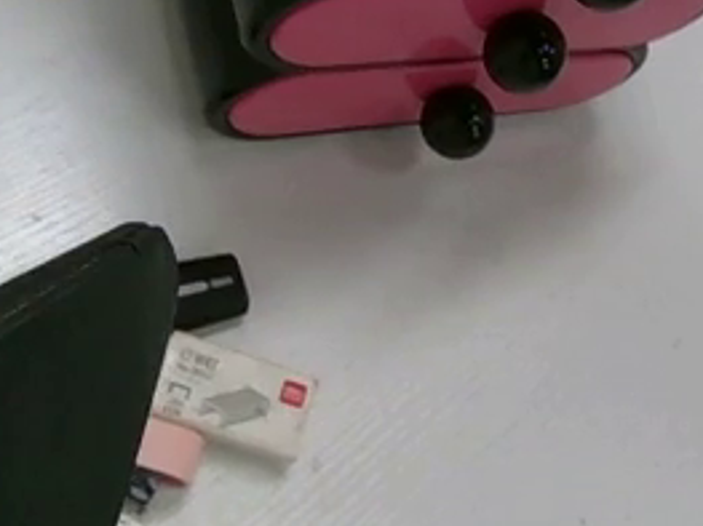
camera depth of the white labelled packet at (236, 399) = 14.8 inches
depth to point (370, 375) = 16.1 inches
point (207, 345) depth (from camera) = 14.9 inches
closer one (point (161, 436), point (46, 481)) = point (46, 481)
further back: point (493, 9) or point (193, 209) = point (193, 209)
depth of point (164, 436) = 14.1 inches
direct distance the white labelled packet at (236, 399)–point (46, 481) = 10.0 inches
